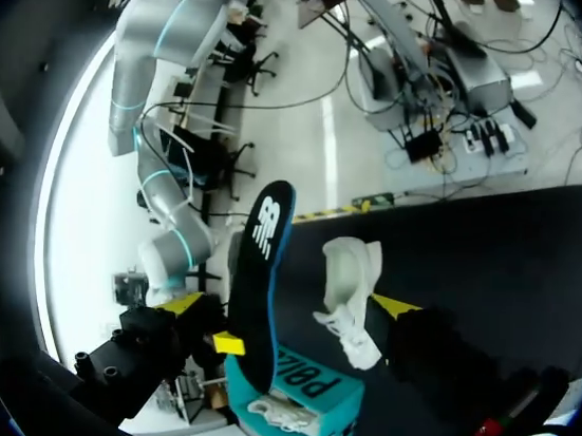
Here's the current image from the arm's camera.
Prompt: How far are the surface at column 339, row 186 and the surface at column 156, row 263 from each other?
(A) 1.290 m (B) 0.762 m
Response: (A)

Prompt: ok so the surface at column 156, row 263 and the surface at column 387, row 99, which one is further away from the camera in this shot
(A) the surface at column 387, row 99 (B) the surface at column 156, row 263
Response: (A)

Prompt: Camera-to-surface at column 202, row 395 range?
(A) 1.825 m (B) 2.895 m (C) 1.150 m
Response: (A)

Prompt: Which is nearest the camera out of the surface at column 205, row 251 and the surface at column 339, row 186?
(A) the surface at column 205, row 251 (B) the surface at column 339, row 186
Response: (A)

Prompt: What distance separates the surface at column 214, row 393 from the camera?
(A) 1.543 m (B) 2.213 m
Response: (B)

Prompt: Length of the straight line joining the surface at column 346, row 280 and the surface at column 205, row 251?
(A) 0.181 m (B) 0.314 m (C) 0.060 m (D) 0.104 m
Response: (B)

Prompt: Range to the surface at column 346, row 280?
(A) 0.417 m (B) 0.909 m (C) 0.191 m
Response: (A)

